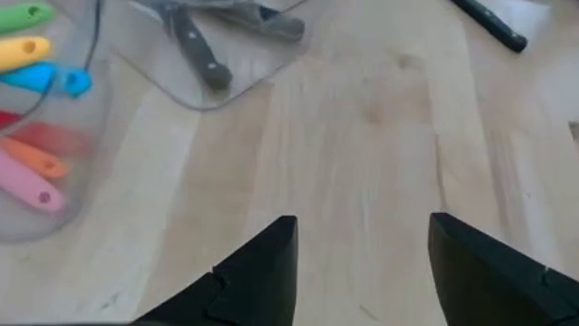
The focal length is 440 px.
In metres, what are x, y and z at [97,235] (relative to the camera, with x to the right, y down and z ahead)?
(-0.114, 0.043, 0.270)

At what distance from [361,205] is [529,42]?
1.035ft

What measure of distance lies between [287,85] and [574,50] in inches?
13.78

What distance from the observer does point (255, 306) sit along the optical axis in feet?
0.22

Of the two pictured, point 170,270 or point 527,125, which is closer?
point 170,270

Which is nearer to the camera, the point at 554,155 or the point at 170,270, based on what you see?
the point at 170,270

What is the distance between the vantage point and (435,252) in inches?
3.96

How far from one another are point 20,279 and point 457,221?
0.24 meters

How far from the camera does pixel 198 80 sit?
0.35 metres

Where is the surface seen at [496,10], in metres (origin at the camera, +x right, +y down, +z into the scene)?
(0.245, -0.181, 0.495)

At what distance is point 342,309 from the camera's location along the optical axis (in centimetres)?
26.4

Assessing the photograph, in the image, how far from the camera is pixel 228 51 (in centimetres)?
38.0

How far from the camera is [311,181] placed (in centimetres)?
31.5

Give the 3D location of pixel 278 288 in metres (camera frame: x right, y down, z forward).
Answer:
(-0.002, 0.023, 0.081)

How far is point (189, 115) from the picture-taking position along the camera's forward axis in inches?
13.14

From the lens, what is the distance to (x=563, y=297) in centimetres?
6.2

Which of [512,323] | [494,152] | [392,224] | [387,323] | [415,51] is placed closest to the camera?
[512,323]

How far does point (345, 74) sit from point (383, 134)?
0.231ft

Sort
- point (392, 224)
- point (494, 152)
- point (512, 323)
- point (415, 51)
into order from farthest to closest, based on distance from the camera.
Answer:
1. point (415, 51)
2. point (494, 152)
3. point (392, 224)
4. point (512, 323)

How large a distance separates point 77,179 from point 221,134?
99 mm

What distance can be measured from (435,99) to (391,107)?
0.05 m

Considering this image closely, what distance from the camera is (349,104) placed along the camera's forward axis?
36.6 centimetres
